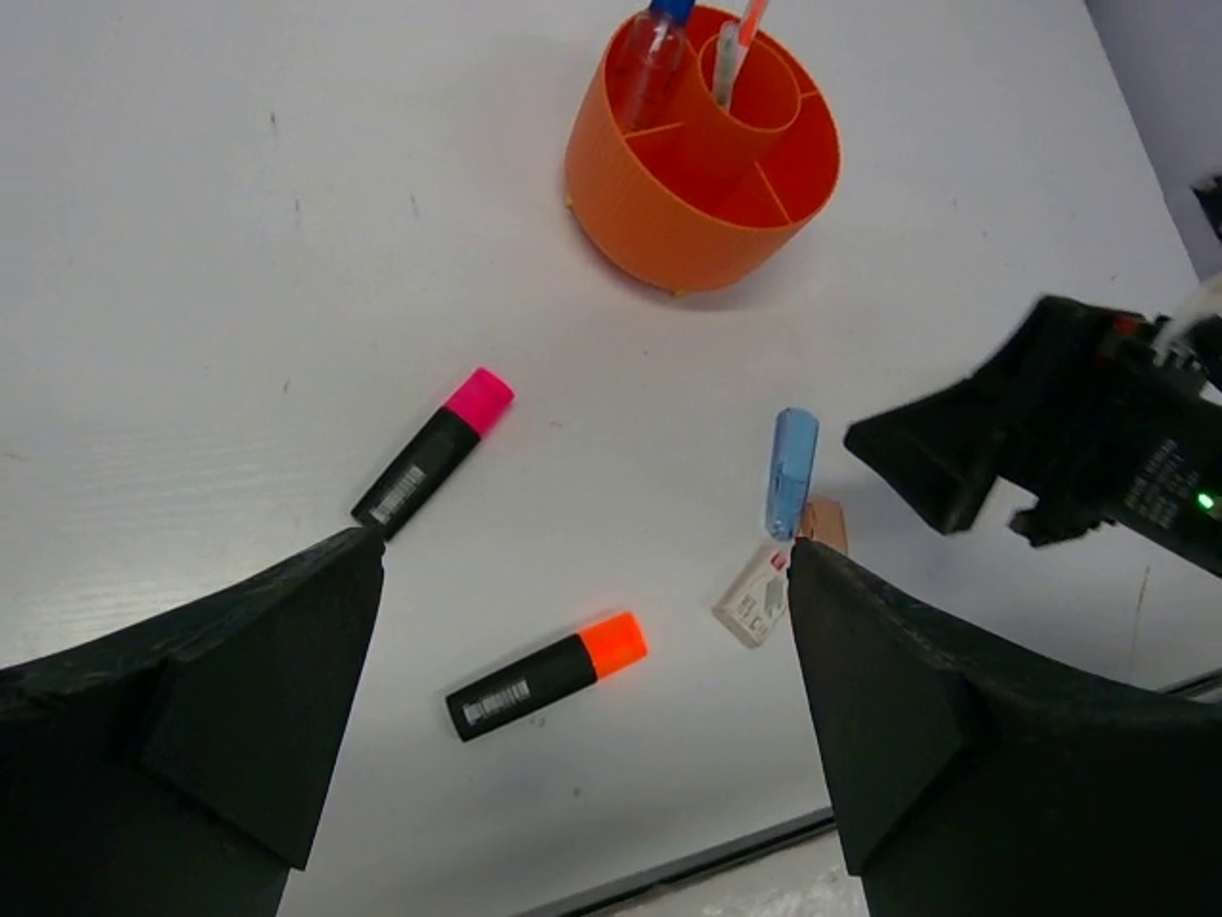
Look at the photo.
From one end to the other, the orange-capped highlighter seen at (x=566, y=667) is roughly 0.10 meters.
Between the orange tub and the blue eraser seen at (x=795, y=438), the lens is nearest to the orange tub.
